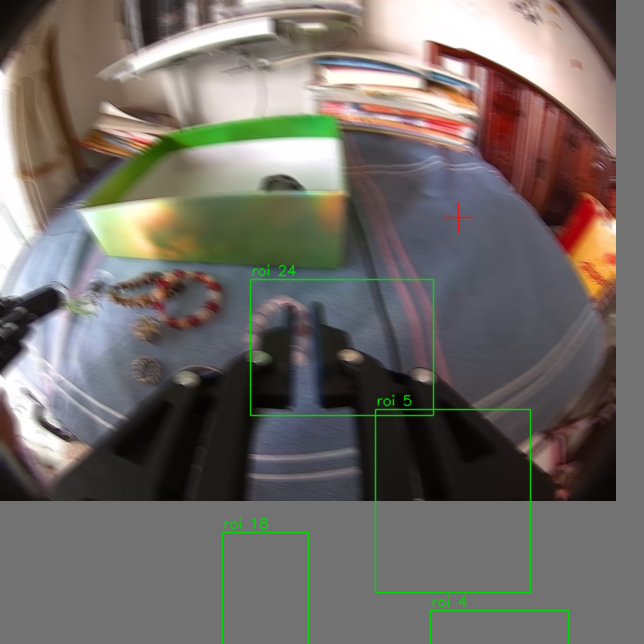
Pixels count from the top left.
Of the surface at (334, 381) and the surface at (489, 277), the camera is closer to the surface at (334, 381).
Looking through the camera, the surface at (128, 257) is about 21.3 centimetres away.
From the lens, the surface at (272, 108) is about 55.3 centimetres away.
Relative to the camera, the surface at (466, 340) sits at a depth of 13.7 centimetres.
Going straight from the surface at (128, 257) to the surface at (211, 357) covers 16.4 centimetres.
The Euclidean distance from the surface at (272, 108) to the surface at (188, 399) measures 65.7 centimetres.
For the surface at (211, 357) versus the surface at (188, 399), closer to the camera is the surface at (188, 399).
